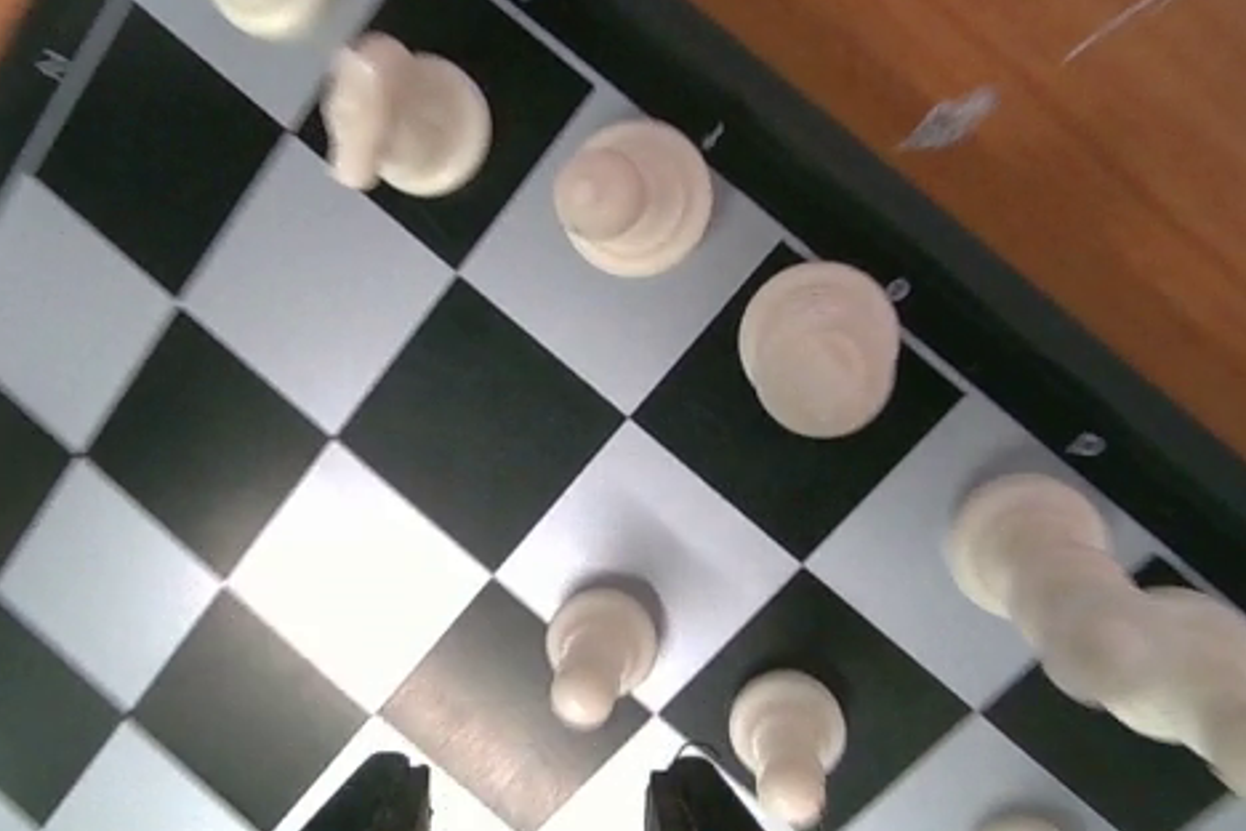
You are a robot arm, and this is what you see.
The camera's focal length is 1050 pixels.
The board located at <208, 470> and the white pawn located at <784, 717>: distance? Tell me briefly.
Estimated: 93 mm.
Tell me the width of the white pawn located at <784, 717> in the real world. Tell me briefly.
I'd say 15 mm.
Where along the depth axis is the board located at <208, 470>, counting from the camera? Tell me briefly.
162 mm or so.
